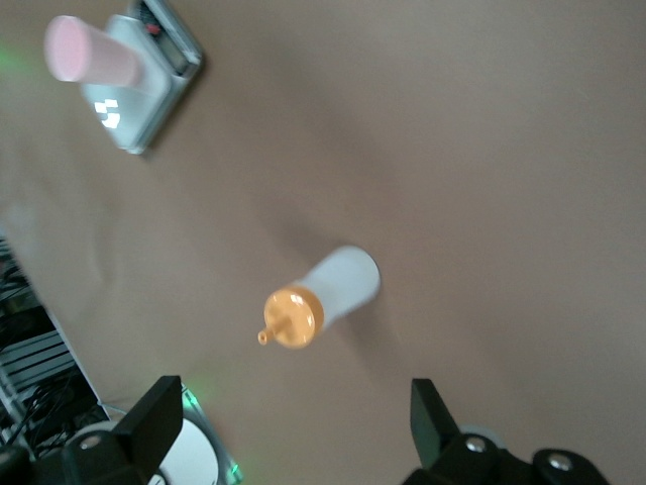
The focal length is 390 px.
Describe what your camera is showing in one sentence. A white bottle with an orange nozzle cap lies on a brownish tabletop between two black gripper fingers, with a pink cup on a silvery scale-like device in the upper left and some cables and equipment past the table's edge.
Please identify which of pixel column 334, row 32 and pixel column 287, row 336 is nearest the camera. Comparing how far pixel column 334, row 32 and pixel column 287, row 336 are from the camera, the nearer is pixel column 287, row 336.
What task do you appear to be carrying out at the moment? I seem to be positioned over a table with my gripper open, possibly to pick something up.
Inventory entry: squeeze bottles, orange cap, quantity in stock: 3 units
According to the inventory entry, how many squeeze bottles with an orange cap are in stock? The entry lists 3 units in stock.
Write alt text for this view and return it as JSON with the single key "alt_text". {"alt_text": "View from a robot's wrist of a white squeeze bottle with an orange cap on a brown table, with a pink cup on a device in the corner."}
